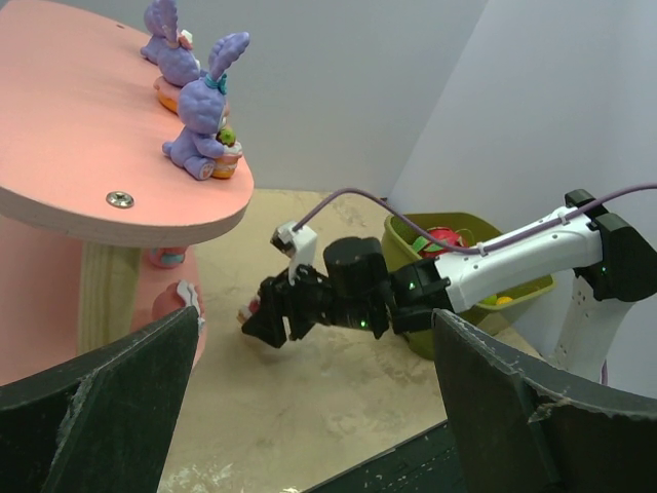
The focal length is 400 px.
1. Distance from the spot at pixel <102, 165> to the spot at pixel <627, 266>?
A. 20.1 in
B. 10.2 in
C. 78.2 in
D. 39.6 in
A
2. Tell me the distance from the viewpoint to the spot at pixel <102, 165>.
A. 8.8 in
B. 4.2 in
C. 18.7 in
A
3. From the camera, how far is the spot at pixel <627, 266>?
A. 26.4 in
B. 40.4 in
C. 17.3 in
C
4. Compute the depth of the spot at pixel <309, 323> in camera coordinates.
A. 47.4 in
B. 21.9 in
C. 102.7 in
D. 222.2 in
B
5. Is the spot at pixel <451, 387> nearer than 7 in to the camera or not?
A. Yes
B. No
A
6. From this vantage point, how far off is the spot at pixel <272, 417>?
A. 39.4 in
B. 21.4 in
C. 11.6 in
B
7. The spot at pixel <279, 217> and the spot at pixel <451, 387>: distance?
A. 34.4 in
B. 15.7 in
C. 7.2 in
A
